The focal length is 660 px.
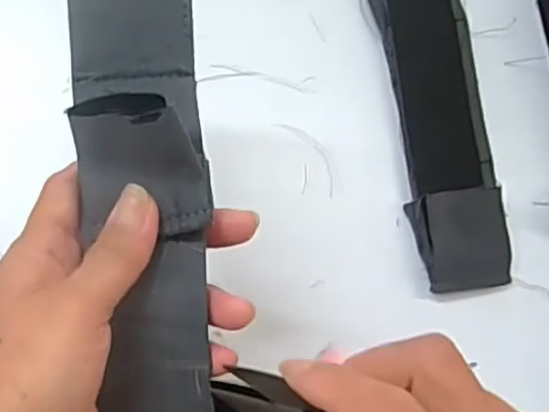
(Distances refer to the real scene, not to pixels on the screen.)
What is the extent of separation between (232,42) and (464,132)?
0.448ft

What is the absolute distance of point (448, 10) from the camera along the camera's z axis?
0.404m

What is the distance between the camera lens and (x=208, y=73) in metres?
0.378

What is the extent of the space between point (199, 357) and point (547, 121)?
0.890 ft

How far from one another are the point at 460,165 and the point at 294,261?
103 mm

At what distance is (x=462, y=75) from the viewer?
400 mm

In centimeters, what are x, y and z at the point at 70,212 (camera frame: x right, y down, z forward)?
(-7.5, 0.2, 23.4)

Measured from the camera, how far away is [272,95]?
0.382 metres

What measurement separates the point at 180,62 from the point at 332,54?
0.538 feet

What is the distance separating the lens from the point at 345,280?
0.372 m

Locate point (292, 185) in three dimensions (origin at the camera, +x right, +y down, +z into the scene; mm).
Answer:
(8, -11, 375)

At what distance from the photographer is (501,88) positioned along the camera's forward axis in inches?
16.05

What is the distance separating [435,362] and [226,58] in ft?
0.752

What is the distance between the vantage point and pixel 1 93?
352mm

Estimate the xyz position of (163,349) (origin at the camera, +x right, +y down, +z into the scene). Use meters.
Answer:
(-0.040, 0.051, 0.230)

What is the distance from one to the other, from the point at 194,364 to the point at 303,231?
6.02 inches

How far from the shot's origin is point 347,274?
372 mm

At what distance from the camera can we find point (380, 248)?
14.93 inches
